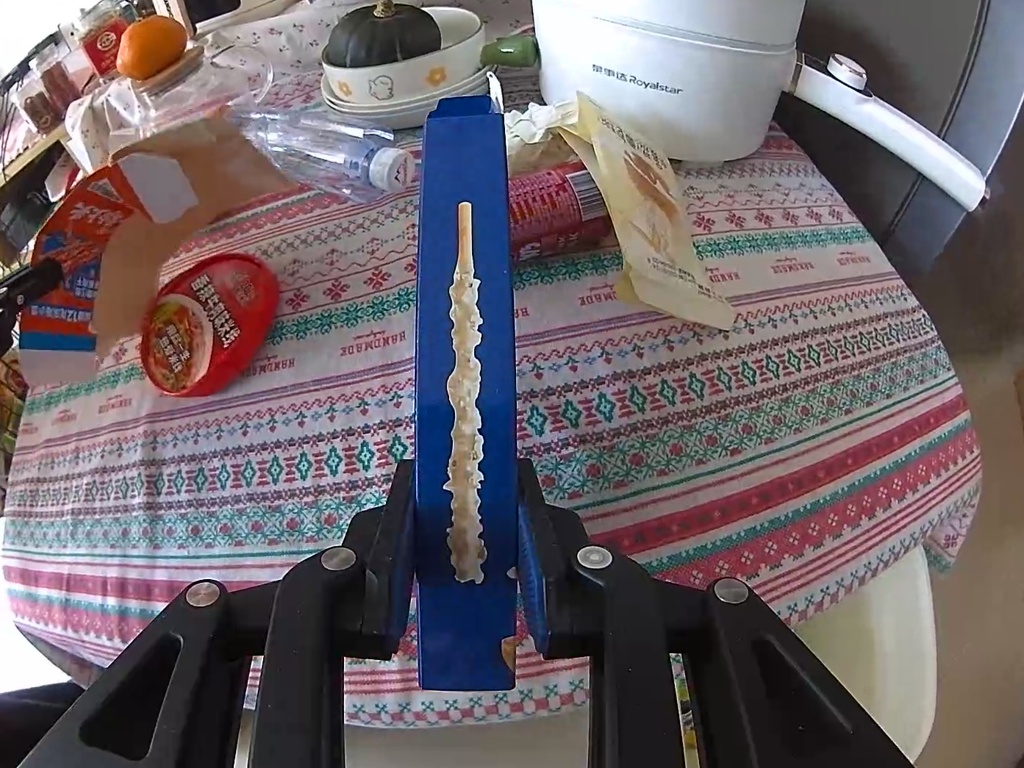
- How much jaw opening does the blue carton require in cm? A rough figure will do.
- Roughly 2 centimeters.
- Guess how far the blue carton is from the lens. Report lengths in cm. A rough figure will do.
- Roughly 11 centimeters.
